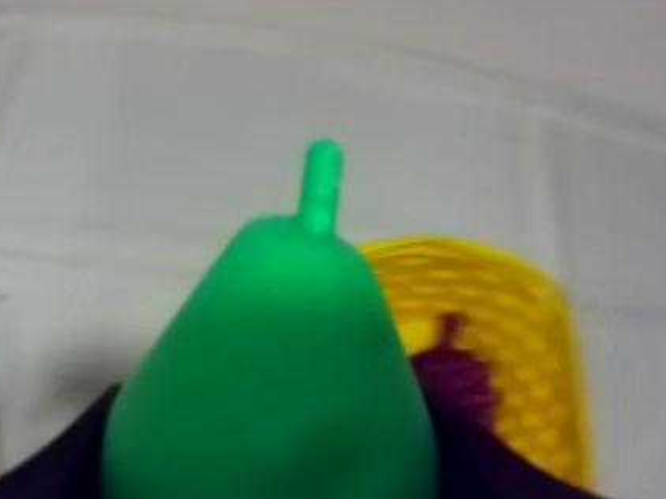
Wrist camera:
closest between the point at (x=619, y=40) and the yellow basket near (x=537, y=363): the yellow basket near (x=537, y=363)
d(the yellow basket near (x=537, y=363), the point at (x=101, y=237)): 289 mm
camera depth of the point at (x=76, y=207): 385 mm
